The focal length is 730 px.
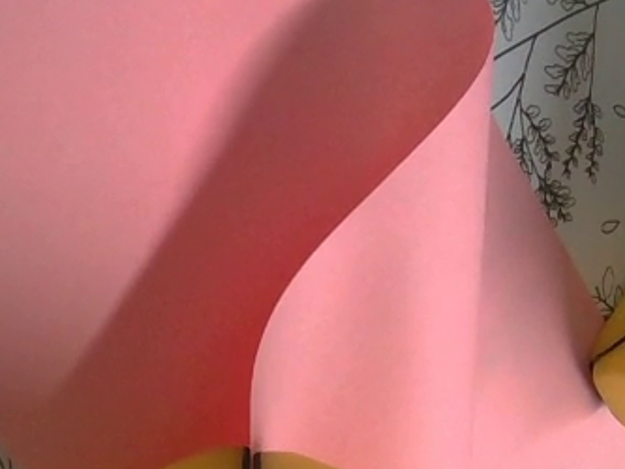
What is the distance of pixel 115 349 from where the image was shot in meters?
0.10

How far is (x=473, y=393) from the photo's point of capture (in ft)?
0.43

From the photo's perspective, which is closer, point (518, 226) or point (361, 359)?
point (361, 359)

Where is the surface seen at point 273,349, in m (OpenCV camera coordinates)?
(-0.006, 0.017, 0.105)

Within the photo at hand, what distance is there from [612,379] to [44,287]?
10.5 centimetres

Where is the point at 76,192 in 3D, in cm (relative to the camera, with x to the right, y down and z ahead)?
(-3.1, -0.6, 9.3)

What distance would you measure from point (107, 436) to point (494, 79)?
91mm

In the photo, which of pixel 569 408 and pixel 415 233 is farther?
pixel 569 408

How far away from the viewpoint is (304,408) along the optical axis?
106mm

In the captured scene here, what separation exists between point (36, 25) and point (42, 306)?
0.119ft

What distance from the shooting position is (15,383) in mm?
90

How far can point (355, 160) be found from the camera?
11.7cm

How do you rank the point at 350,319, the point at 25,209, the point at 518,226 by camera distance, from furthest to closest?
the point at 518,226 → the point at 350,319 → the point at 25,209

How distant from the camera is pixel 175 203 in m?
0.10

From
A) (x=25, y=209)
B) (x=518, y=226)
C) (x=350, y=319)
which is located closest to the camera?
(x=25, y=209)

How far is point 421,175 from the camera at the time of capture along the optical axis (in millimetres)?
117

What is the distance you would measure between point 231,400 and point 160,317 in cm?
1.6

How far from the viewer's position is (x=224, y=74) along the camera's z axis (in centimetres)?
10.5

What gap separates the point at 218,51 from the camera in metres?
0.10

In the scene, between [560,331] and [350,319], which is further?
[560,331]

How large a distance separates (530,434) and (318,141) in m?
0.07

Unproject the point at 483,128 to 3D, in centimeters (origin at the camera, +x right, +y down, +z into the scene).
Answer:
(2.9, -1.8, 12.8)

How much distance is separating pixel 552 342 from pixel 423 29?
0.07 m
